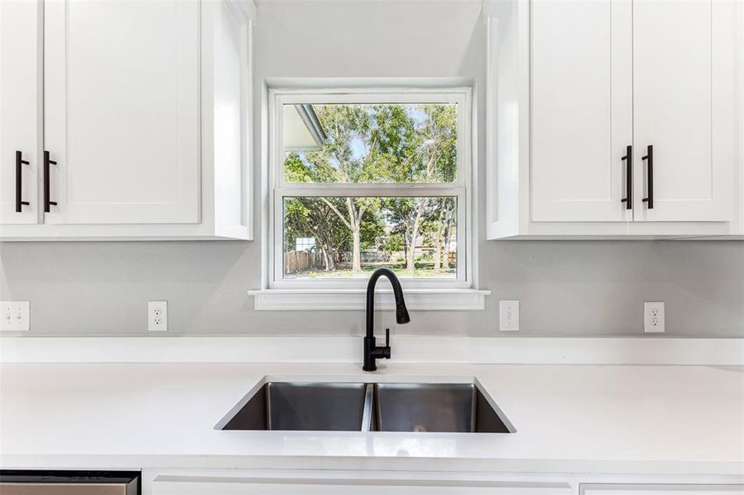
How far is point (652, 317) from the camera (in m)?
1.56
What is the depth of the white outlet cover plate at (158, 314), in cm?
159.6
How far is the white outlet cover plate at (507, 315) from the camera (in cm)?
157.9
